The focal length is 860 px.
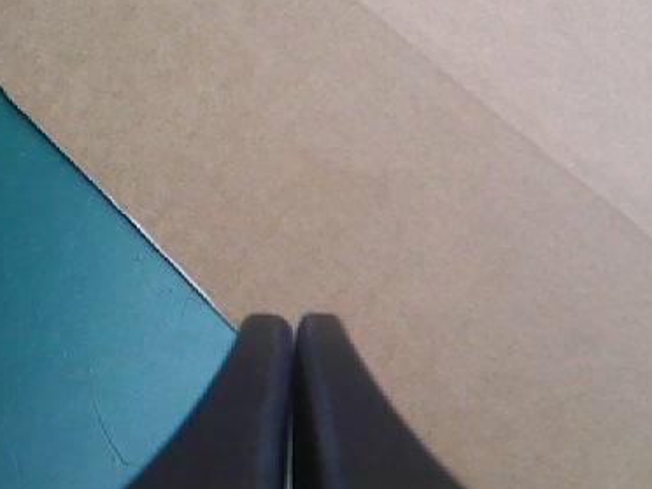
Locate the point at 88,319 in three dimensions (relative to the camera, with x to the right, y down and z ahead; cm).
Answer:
(-6.9, 2.2, 25.4)

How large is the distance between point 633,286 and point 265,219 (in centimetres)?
10.4

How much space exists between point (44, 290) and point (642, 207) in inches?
6.82

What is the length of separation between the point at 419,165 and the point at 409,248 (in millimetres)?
25

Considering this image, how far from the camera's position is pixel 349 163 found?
259 mm

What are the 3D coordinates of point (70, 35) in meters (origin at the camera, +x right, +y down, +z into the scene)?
(-0.085, -0.070, 0.281)

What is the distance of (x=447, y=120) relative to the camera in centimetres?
25.9

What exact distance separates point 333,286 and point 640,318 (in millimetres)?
83

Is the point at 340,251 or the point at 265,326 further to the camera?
the point at 340,251

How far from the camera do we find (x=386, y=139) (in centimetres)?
26.0

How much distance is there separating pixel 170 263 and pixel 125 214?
22 millimetres

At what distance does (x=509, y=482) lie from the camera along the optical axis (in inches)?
9.09

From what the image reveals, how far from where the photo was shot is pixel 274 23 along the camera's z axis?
0.890 ft

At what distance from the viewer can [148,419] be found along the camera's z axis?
246 millimetres

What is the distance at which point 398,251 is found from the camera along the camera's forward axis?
251 mm

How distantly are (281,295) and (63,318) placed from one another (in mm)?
64

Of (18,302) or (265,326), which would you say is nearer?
(265,326)

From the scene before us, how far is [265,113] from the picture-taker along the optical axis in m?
0.27

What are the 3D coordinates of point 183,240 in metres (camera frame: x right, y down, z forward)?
(-0.042, -0.001, 0.257)

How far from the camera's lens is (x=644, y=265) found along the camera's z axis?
0.810ft

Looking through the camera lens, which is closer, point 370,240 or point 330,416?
point 330,416
